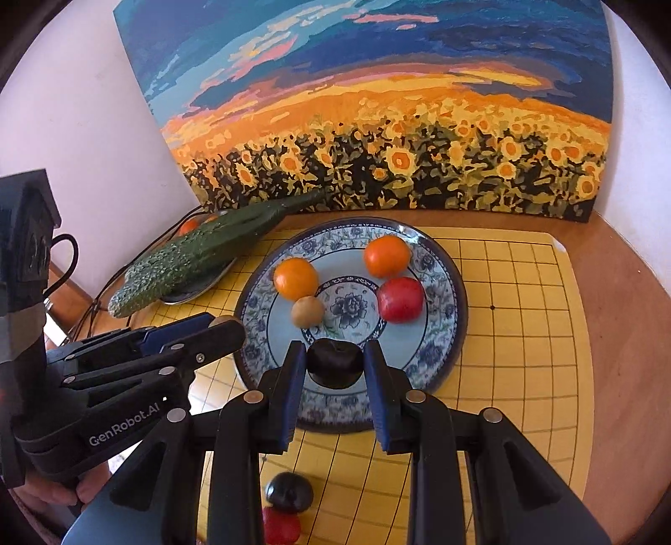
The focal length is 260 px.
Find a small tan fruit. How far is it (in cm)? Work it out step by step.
Pixel: (307, 311)
Endpoints: (291, 317), (324, 307)
Size in pixels = √((324 − 291)² + (317 − 307)²) = 34 px
Actual size ≈ 2.5 cm
Depth = focal length × actual size / size in pixels = 260 × 2.5 / 34 = 19.1 cm
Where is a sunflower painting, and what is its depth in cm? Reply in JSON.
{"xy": [377, 125], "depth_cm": 19.0}
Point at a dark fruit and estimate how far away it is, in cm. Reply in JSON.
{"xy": [289, 491], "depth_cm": 11.1}
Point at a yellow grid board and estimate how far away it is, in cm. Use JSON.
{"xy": [524, 335], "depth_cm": 14.4}
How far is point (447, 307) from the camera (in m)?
0.163
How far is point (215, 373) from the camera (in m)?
0.195
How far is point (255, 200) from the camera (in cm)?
29.4
